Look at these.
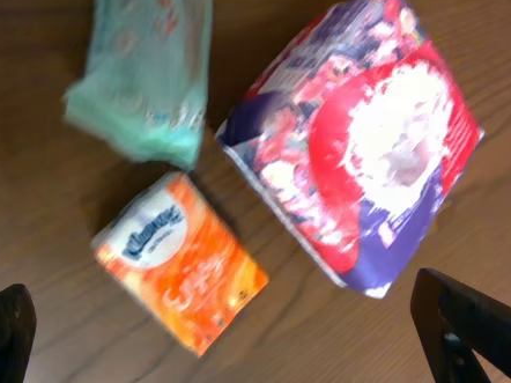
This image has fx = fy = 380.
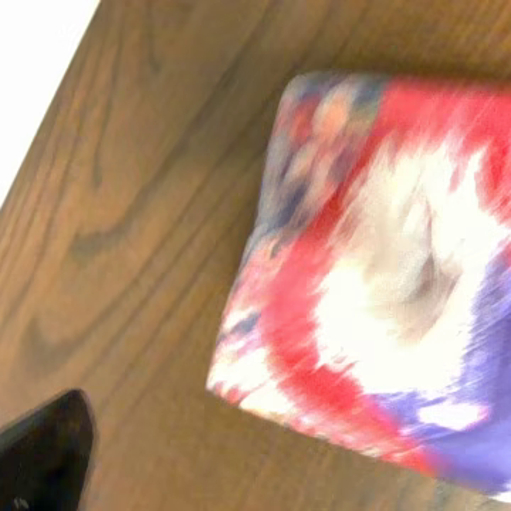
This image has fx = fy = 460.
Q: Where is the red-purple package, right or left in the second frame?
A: right
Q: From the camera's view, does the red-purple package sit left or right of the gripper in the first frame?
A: right
